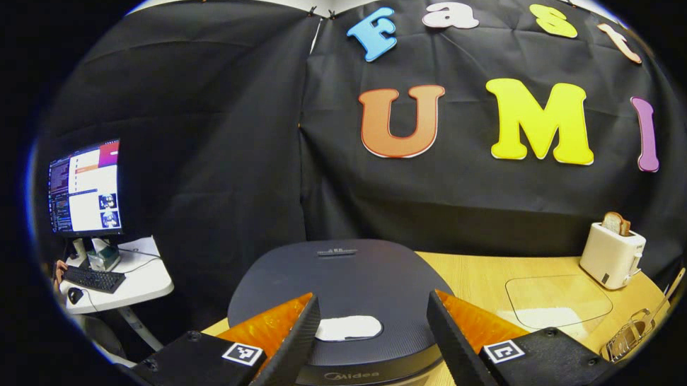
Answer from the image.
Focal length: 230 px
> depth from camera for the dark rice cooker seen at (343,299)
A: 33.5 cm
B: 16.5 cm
B
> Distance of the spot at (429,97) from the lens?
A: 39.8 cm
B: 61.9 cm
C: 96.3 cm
B
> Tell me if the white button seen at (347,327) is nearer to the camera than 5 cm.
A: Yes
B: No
B
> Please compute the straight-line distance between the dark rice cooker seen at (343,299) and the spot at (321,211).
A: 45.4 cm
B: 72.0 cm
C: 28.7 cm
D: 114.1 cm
B
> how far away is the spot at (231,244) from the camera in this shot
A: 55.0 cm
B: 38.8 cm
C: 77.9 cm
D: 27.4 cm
C
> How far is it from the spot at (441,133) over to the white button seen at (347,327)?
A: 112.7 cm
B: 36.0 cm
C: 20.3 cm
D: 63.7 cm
D
